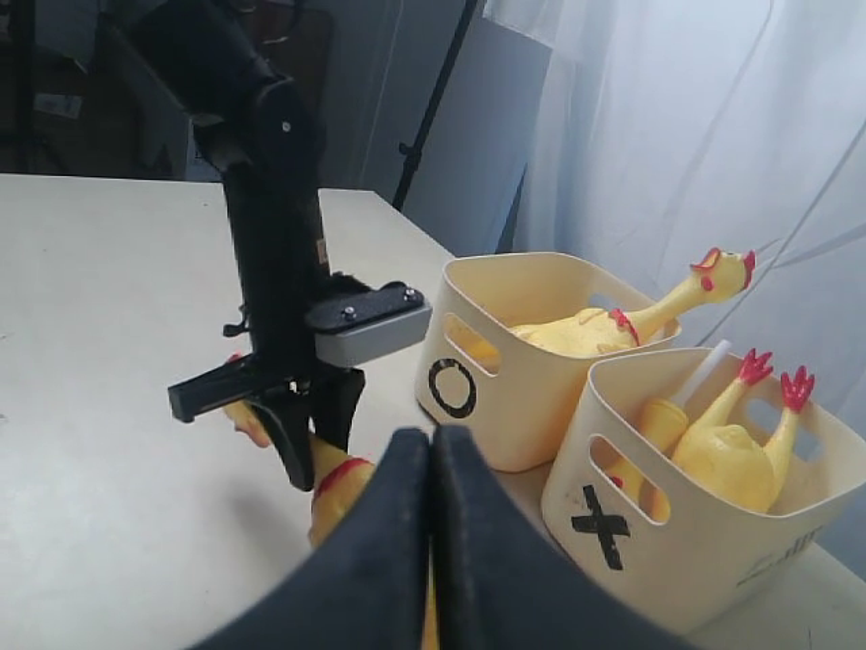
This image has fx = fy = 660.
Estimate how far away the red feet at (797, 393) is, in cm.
64.5
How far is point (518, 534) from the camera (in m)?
0.08
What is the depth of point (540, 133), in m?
1.24
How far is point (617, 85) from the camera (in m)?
1.01
